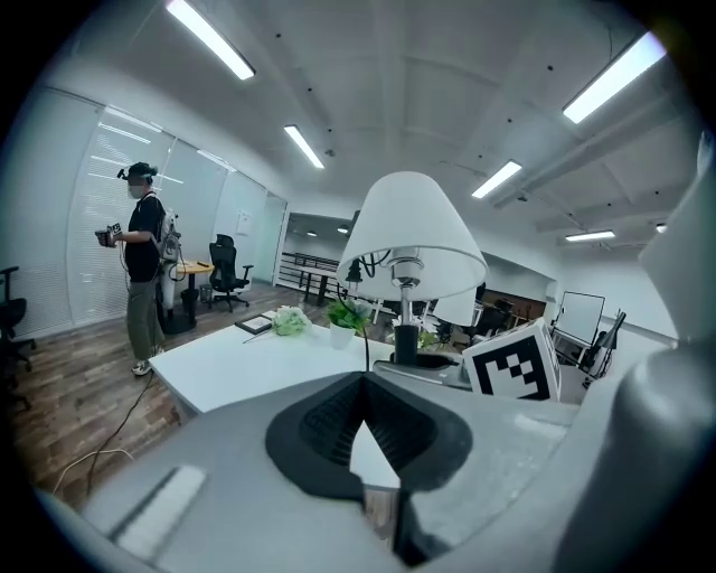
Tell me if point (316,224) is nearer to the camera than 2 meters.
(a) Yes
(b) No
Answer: (b) No
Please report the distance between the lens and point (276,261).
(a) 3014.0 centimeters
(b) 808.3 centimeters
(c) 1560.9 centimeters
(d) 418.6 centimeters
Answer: (d) 418.6 centimeters
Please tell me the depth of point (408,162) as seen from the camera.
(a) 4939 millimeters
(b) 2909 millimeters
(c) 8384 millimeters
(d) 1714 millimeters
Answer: (b) 2909 millimeters
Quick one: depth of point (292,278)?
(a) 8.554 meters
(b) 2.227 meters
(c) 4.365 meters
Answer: (c) 4.365 meters
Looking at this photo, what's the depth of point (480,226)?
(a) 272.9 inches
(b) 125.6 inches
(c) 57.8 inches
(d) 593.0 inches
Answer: (b) 125.6 inches
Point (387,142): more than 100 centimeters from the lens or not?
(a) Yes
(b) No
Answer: (a) Yes
